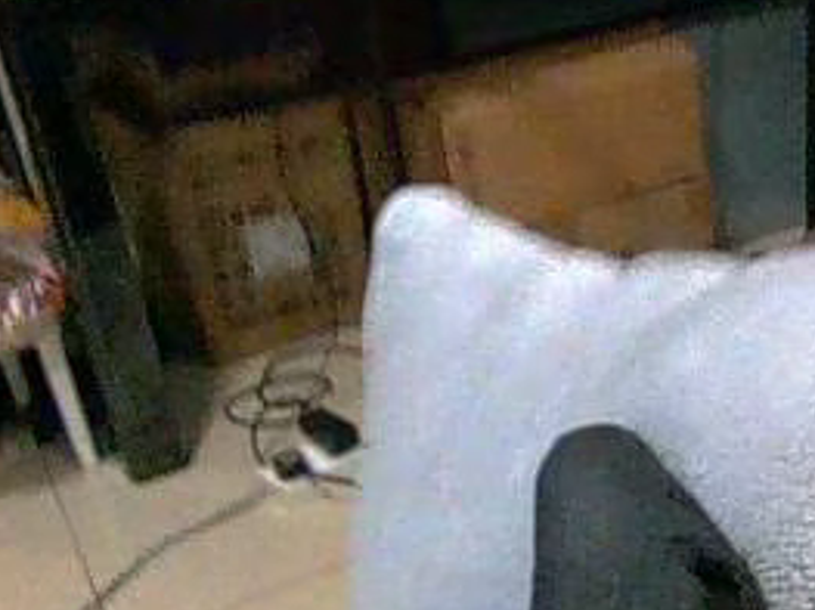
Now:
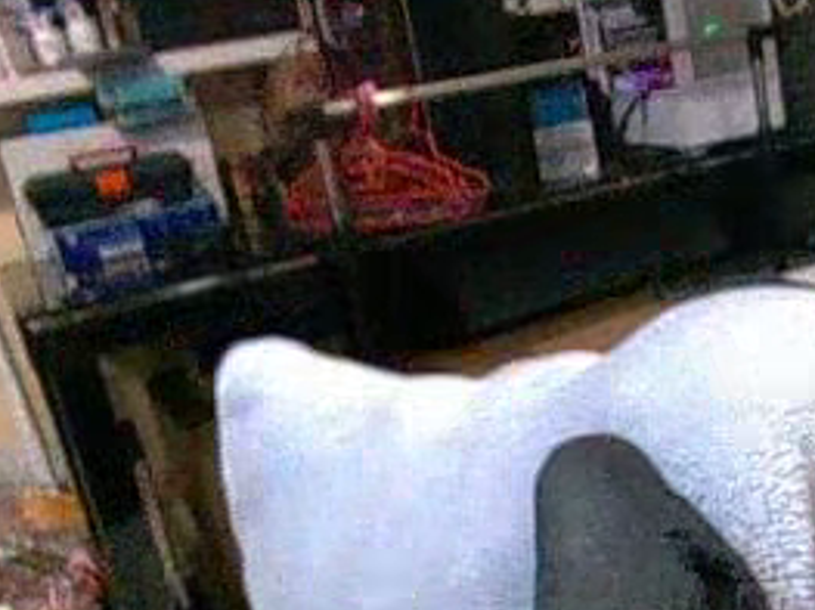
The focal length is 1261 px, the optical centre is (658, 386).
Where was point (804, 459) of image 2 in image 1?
moved
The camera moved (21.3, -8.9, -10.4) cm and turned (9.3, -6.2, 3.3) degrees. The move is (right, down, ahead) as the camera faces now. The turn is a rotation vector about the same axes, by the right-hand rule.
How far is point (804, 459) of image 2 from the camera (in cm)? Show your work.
Same point in image 1: it moved, so can't triangulate
Depth by eye ≈ 8.9 cm
